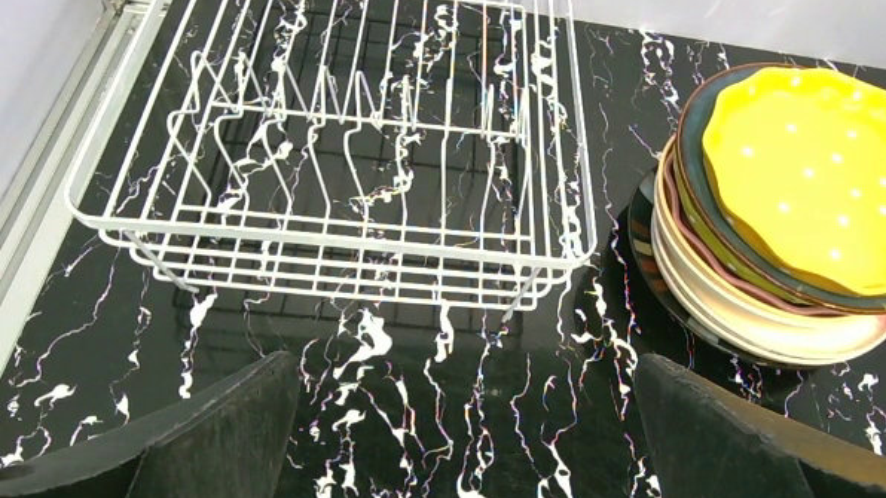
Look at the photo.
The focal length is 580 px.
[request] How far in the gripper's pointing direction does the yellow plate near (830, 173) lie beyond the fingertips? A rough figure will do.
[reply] 25 cm
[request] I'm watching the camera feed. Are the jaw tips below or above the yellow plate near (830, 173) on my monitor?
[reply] below
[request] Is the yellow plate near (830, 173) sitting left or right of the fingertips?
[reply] right
